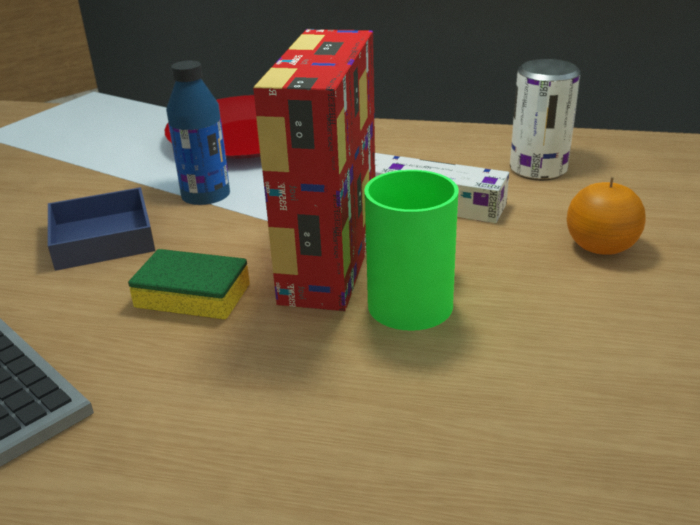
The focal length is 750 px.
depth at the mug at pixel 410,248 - 22.8 inches
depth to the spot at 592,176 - 33.6 inches
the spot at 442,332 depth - 24.3 inches
